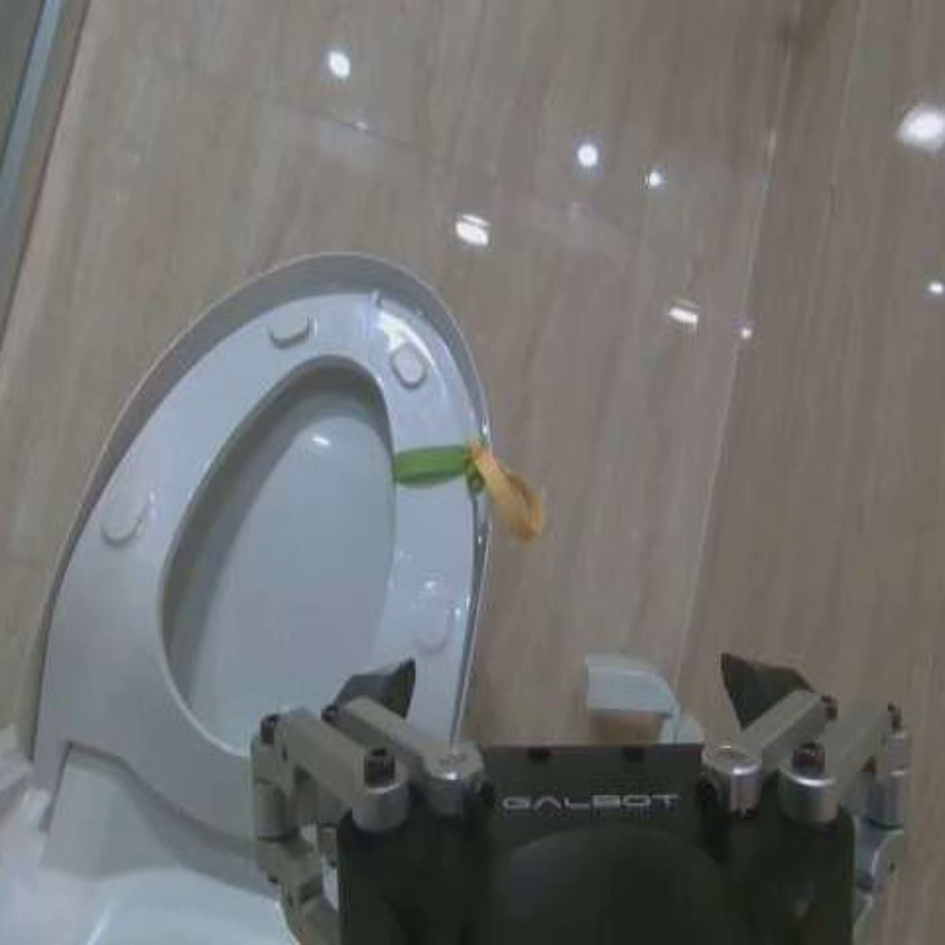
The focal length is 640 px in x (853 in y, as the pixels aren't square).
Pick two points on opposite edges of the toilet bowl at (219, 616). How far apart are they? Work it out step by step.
Real size ≈ 37.2 cm
Edge pixels: (59, 571), (463, 685)
Size in pixels = √((463 - 59)² + (685 - 571)²) = 420 px
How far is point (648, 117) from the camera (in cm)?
100.3
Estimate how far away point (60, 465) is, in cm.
93.4
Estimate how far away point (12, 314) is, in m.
0.945
